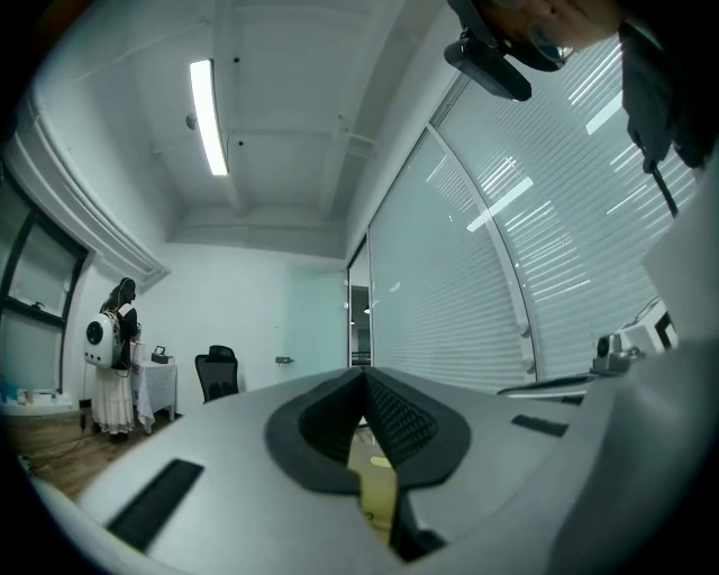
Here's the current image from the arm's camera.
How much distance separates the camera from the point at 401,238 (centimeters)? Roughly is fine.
101cm
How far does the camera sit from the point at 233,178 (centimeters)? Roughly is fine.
161cm
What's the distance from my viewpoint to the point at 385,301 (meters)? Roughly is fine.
1.13m
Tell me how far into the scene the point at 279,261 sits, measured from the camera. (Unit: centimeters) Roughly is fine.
202cm
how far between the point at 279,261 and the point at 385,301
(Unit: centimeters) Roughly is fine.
157cm
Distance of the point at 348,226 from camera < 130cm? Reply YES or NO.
NO
